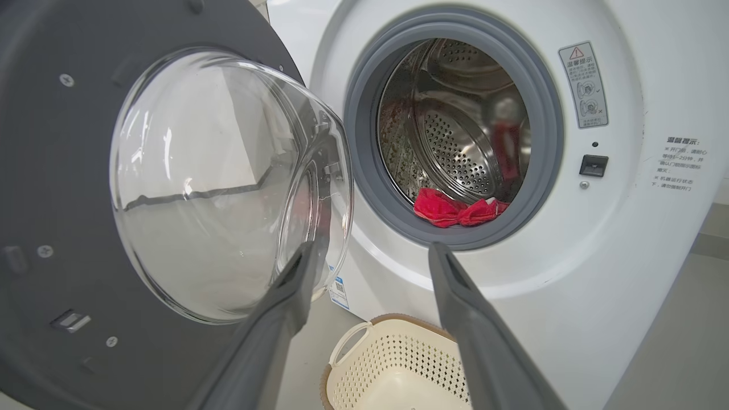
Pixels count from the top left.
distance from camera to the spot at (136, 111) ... 8.0 inches
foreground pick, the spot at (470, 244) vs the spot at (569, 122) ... the spot at (569, 122)
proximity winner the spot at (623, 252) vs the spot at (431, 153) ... the spot at (623, 252)
